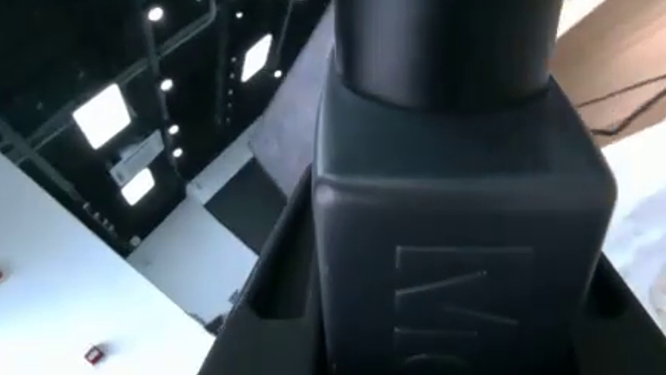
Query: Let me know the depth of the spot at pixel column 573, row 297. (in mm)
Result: Its depth is about 64 millimetres.
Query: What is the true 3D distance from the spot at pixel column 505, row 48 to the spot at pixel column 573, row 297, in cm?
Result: Estimated: 3.4 centimetres.
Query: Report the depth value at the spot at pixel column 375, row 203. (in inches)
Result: Approximately 2.3 inches.
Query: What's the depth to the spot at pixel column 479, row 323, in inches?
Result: Around 2.6 inches.
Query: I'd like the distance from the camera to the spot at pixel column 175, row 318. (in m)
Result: Approximately 3.522 metres.
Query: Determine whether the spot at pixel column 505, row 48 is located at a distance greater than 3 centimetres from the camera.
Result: Yep
